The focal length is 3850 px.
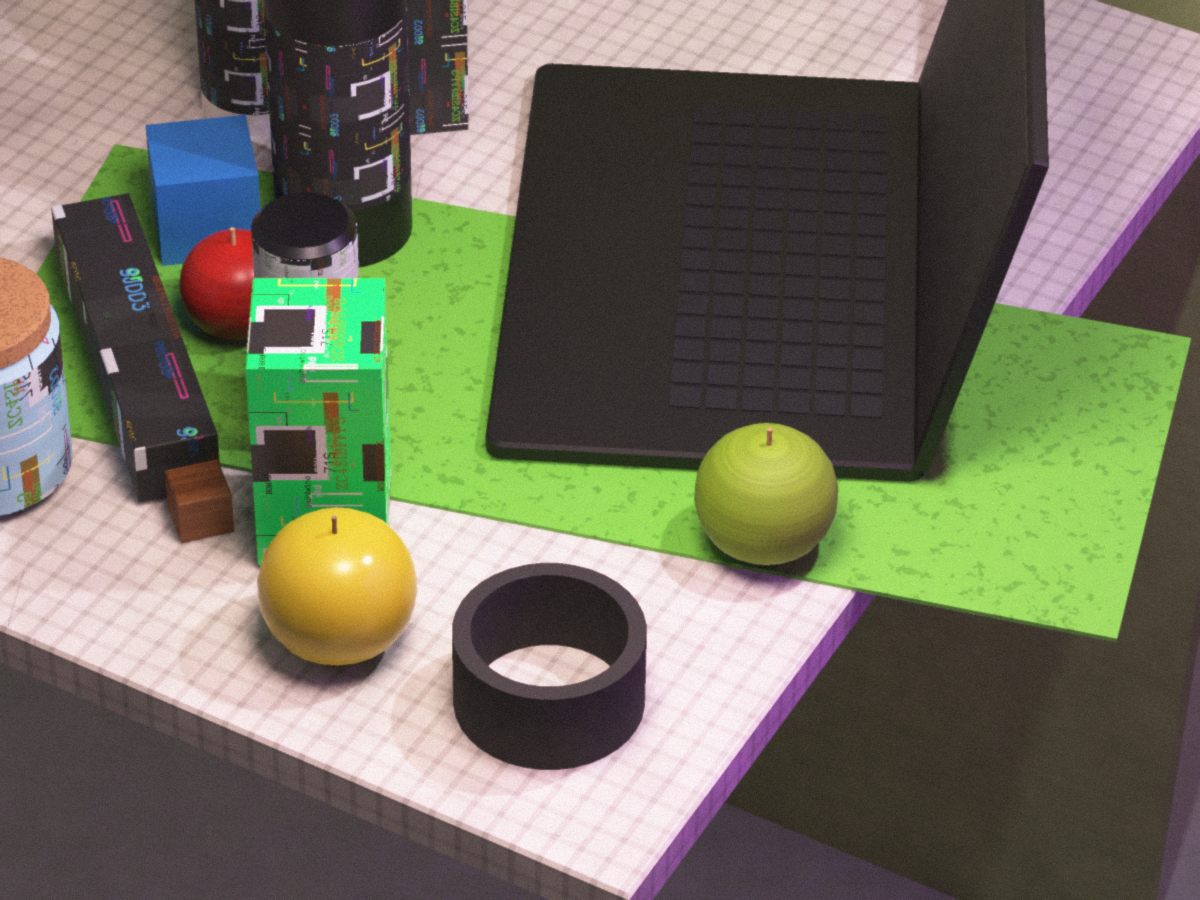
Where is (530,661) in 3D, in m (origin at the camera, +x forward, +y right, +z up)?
(1.894, -0.034, -0.104)

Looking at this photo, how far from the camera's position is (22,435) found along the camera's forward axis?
192.9cm

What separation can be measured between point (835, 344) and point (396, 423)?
23.8 centimetres

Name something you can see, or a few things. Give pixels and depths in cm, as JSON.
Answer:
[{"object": "box", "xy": [317, 400], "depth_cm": 186.5}]

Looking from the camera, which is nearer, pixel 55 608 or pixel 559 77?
pixel 55 608

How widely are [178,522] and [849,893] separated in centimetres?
110.1

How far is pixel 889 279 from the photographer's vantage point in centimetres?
209.5

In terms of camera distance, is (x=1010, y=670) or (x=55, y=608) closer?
(x=55, y=608)

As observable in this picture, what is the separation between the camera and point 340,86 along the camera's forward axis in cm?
203.2

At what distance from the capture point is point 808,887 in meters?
2.929

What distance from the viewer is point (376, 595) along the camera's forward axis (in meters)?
1.848

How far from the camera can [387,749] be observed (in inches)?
72.76

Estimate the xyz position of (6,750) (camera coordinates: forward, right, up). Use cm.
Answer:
(302.5, -46.6, -23.6)

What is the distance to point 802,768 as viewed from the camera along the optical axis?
2.923m

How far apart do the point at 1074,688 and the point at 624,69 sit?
70.1 centimetres

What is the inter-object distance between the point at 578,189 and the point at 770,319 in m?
0.152

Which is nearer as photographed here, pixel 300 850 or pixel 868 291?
pixel 868 291

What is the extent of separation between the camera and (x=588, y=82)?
7.303 ft
